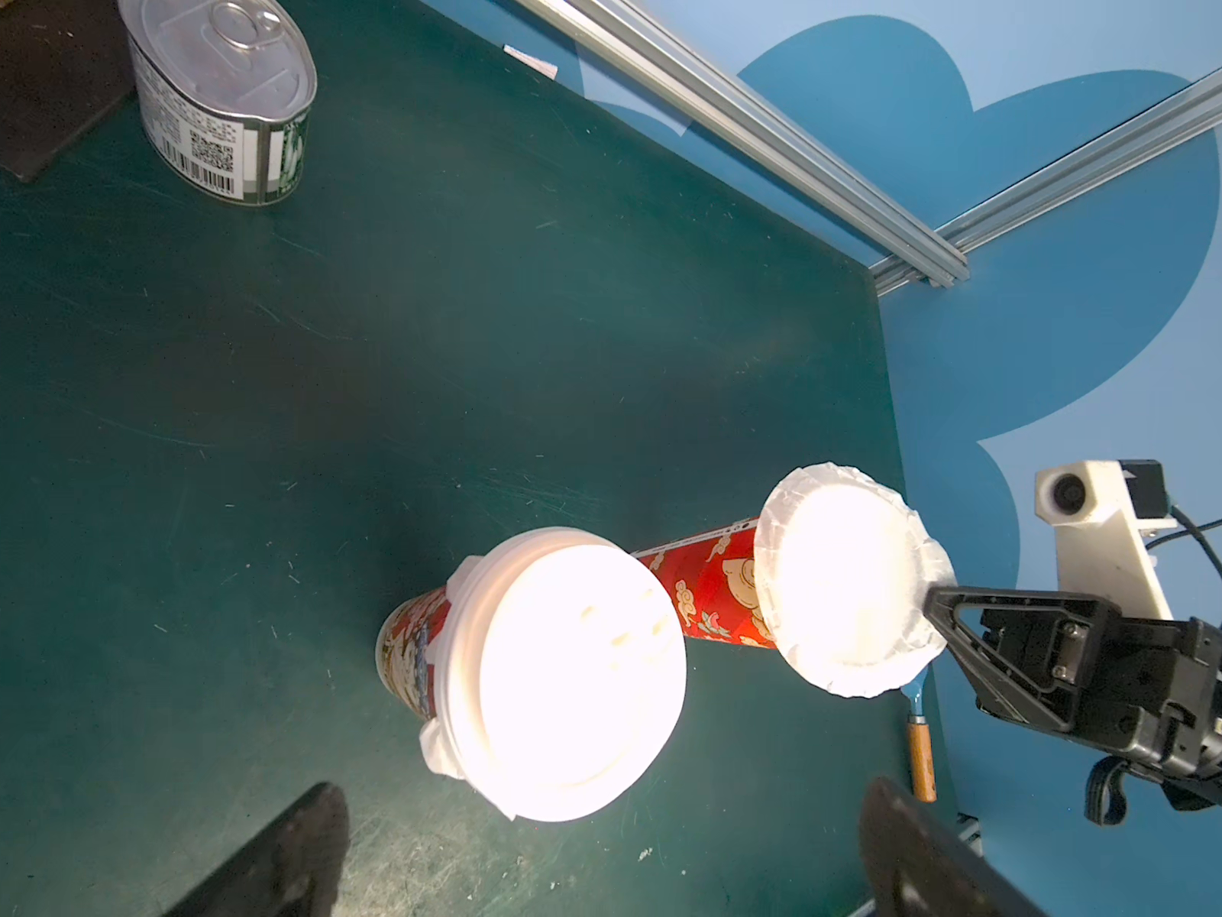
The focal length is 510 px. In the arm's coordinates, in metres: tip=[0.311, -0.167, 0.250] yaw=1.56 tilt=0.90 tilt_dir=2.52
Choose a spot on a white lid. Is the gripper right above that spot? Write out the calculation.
White lid: at (848, 558)
Going straight down, the gripper lands at: (466, 726)
Error right in the image ~ 0.202 m
Error up in the image ~ 0.056 m
Image right, in the arm's axes = (cos(yaw), sin(yaw)) = (cos(1.56), sin(1.56)) = (0.011, 1.000)
Image up, in the arm's axes = (-sin(yaw), cos(yaw)) = (-1.000, 0.011)
Move = error right * image right + error up * image up = 0.202 * (0.011, 1.000) + 0.056 * (-1.000, 0.011) = (-0.054, 0.203) m
Goal = tip + move = (0.311, -0.167) + (-0.054, 0.203) = (0.257, 0.036) m
Length of the move = sqrt((-0.054)**2 + 0.203**2) = 0.210 m
Lined up (within 0.02 m)? 0.210 >= 0.02, so no
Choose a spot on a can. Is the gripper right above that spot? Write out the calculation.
Can: at (222, 59)
Going straight down, the gripper lands at: (466, 726)
Error right in the image ~ -0.093 m
Error up in the image ~ 0.263 m
Image right, in the arm's axes = (cos(yaw), sin(yaw)) = (cos(1.56), sin(1.56)) = (0.011, 1.000)
Image up, in the arm's axes = (-sin(yaw), cos(yaw)) = (-1.000, 0.011)
Move = error right * image right + error up * image up = -0.093 * (0.011, 1.000) + 0.263 * (-1.000, 0.011) = (-0.264, -0.090) m
Goal = tip + move = (0.311, -0.167) + (-0.264, -0.090) = (0.047, -0.257) m
Length of the move = sqrt((-0.264)**2 + (-0.090)**2) = 0.279 m
Lined up (within 0.02 m)? 0.279 >= 0.02, so no
